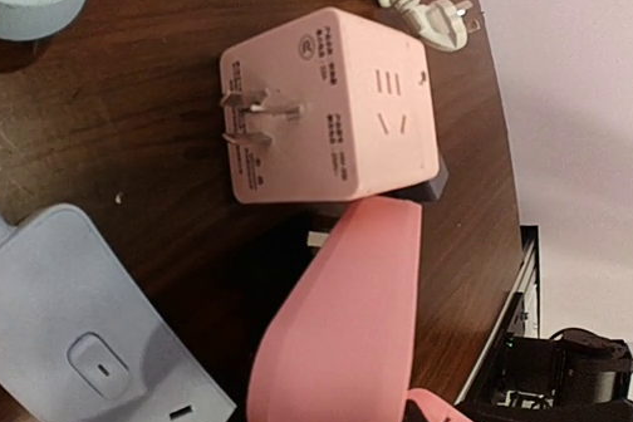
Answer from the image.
From this photo, how wide is the white adapter at [328, 101] (centimetres)? A rough figure will do. Reply in plain English.
Close to 8cm.
